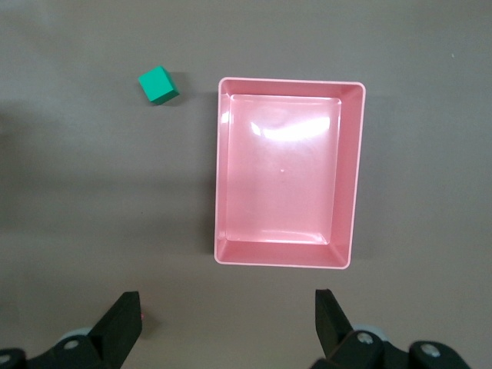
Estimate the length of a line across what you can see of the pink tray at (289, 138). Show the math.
Real size ≈ 32.5 cm
Edge pixels: (285, 265), (292, 81)
Apparent size = sqrt((292 - 285)^2 + (265 - 81)^2) = 184 px
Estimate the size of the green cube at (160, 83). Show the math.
Real size ≈ 5.2 cm
Edge pixels: (145, 92), (170, 79)
Apparent size = sqrt((170 - 145)^2 + (92 - 79)^2) = 28 px
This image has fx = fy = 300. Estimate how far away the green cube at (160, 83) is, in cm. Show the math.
Depth = focal length * real size / apparent size = 300 * 5.2 / 28 = 55.7 cm
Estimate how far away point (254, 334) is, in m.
0.655
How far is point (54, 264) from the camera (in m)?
0.642
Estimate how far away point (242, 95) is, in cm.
58.4
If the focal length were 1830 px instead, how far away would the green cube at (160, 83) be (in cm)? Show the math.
Depth = focal length * real size / apparent size = 1830 * 5.2 / 28 = 339.9 cm
